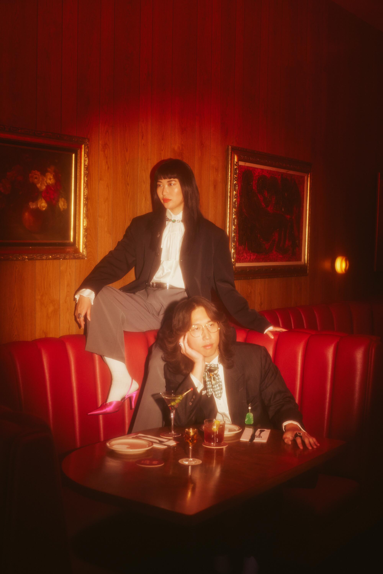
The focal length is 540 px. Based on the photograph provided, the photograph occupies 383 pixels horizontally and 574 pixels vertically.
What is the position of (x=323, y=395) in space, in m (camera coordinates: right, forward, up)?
(0.69, 2.79, -0.56)

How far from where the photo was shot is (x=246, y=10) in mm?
4215

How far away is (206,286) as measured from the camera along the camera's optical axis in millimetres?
3340

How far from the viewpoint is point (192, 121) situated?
3.80 m

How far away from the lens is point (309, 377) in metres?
2.85

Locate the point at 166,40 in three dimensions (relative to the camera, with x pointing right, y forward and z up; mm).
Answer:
(-165, 3582, 1642)

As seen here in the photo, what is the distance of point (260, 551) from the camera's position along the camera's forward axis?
6.38 feet

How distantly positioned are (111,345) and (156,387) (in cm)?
35

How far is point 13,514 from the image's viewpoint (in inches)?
52.6

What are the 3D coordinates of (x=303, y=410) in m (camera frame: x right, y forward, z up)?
(0.59, 2.85, -0.65)

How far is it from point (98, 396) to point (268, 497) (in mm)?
1188

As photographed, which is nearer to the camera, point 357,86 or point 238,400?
point 238,400

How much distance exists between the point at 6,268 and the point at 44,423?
1499 mm

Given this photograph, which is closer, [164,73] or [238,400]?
[238,400]

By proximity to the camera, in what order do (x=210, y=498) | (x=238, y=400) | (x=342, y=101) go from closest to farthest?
1. (x=210, y=498)
2. (x=238, y=400)
3. (x=342, y=101)

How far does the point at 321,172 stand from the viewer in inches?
202

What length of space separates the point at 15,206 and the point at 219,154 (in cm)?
177

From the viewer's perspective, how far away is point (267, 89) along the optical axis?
14.6ft

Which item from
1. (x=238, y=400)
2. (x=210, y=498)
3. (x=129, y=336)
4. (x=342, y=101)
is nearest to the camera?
(x=210, y=498)

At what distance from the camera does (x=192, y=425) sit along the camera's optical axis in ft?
7.64

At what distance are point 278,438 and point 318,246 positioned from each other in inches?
131

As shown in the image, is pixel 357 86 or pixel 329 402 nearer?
pixel 329 402

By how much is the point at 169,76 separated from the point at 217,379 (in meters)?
2.17
